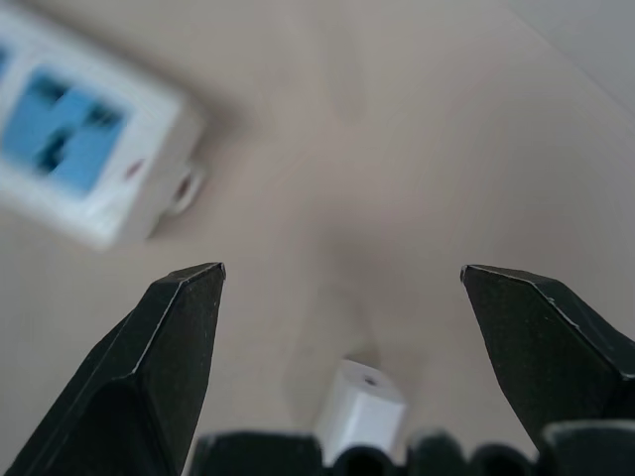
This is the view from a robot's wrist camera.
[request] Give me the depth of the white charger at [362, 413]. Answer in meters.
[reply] Around 0.158 m.
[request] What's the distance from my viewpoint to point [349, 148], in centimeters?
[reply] It's 17.9 cm away.
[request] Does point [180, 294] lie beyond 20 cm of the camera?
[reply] no
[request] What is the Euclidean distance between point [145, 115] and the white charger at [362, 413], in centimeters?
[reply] Straight line: 14.1 cm.
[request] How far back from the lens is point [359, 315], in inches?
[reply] 7.1 in from the camera.
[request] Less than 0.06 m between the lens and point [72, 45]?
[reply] no
